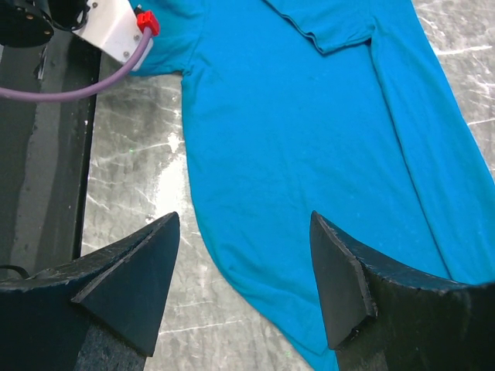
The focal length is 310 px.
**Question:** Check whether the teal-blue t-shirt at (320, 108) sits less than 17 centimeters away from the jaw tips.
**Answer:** no

